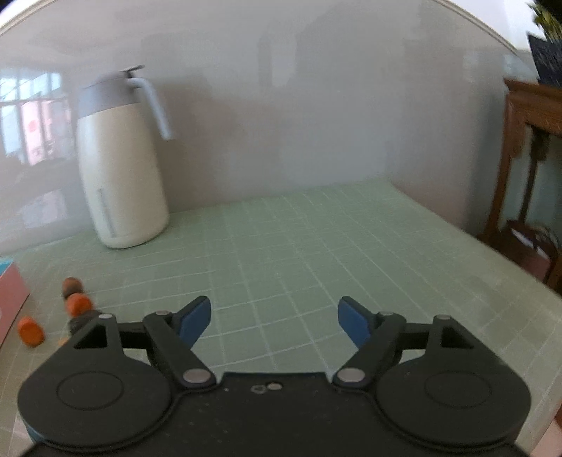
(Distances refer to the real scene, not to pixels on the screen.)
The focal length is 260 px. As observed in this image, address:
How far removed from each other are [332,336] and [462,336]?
0.146 m

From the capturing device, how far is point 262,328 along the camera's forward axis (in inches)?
8.59

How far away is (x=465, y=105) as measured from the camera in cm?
52.0

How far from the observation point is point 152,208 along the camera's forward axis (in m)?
0.358

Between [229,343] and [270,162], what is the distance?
14.14 inches

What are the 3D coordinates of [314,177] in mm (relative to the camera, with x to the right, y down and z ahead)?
(82, -125, 512)

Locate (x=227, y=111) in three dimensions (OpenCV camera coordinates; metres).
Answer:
(-0.082, -0.224, 0.416)

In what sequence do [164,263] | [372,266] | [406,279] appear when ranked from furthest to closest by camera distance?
[164,263] > [372,266] > [406,279]

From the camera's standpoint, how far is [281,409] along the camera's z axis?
47mm

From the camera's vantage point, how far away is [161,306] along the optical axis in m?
0.246

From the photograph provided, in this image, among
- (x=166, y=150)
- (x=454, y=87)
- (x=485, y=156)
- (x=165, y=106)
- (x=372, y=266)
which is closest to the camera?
(x=372, y=266)

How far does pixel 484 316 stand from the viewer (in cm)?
18.6

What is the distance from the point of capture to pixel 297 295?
251 millimetres

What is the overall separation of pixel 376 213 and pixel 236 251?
22.9 centimetres

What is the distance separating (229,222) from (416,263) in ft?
0.893

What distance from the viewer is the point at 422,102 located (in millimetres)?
490

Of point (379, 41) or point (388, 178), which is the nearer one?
point (379, 41)

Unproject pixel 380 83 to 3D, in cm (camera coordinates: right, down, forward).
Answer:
(22.5, -33.2, 45.1)

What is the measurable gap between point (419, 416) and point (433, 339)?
3.5 cm

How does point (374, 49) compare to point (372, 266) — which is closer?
point (372, 266)

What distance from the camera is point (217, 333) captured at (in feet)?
0.704

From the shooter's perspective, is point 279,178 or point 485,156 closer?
point 279,178

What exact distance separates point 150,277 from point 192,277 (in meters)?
0.056
